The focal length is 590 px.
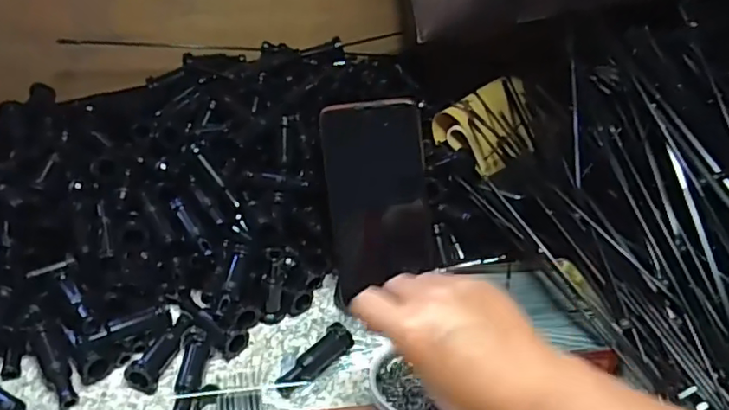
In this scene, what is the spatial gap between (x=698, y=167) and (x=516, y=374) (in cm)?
25.9

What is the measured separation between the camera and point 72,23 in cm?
62.1

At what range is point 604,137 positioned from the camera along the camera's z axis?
0.512 meters

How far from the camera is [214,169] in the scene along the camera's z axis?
0.542 meters

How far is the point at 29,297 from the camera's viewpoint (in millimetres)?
467

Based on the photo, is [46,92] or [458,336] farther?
[46,92]

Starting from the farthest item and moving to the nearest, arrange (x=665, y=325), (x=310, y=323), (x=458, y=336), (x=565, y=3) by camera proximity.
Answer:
(x=565, y=3), (x=310, y=323), (x=665, y=325), (x=458, y=336)

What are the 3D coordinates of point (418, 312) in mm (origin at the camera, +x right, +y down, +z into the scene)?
(30, 60, 332)

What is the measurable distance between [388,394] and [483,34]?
37.6 centimetres

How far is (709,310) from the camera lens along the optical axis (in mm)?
427

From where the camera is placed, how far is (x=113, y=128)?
1.978ft

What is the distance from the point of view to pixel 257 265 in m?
0.494

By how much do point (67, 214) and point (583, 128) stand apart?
45.0 centimetres

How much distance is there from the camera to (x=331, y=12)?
26.07 inches

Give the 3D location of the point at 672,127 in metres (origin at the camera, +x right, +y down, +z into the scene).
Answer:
(0.247, -0.062, 0.476)

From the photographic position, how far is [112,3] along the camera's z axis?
2.033 ft

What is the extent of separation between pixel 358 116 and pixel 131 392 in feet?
0.873

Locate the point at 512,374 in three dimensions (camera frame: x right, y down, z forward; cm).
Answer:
(7.6, 8.7, 30.5)

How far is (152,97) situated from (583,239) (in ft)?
1.565

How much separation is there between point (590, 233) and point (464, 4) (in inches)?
10.01

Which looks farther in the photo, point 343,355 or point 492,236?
point 492,236

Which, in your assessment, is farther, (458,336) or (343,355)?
(343,355)

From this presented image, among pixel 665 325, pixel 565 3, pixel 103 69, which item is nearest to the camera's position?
pixel 665 325
